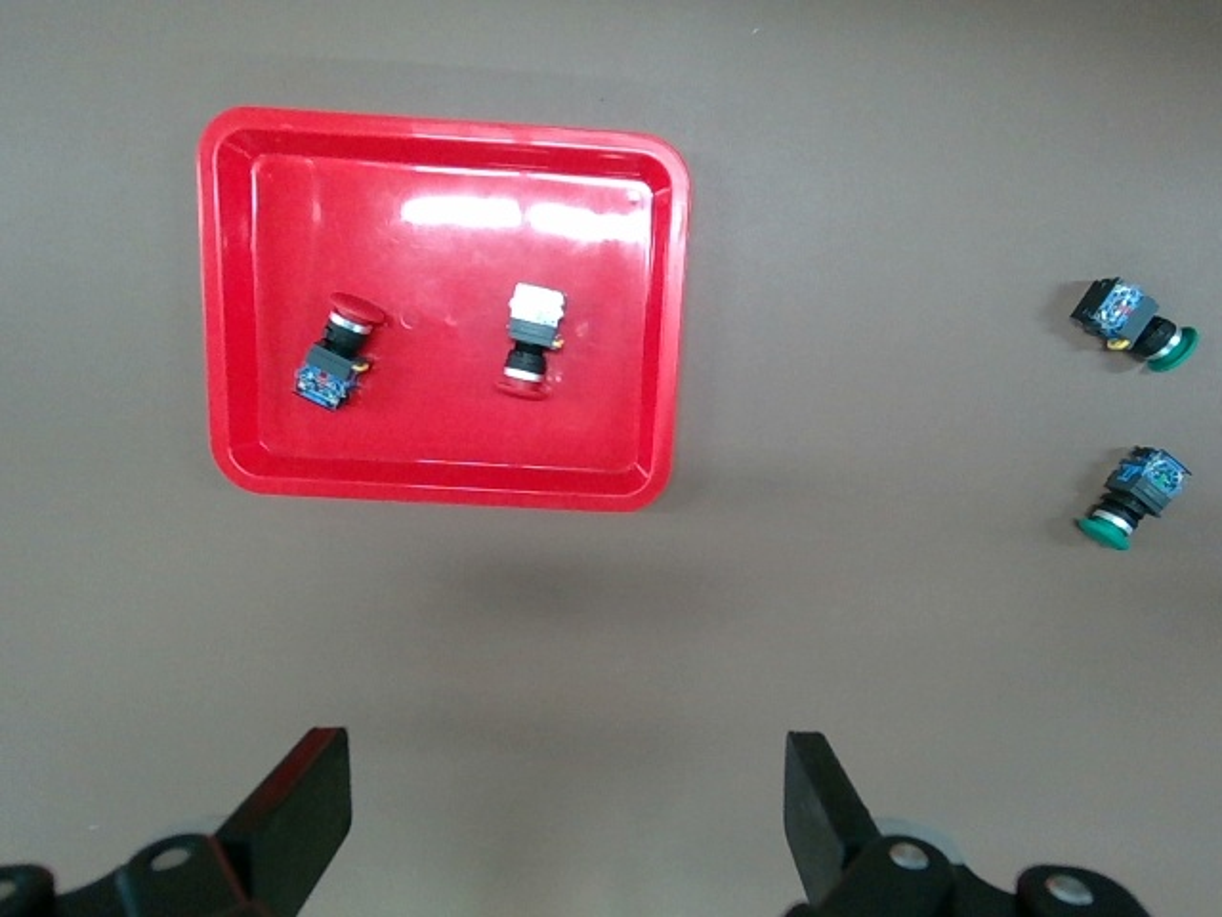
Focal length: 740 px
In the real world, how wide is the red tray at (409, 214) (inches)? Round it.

13 in

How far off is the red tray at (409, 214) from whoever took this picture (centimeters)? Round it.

53 cm

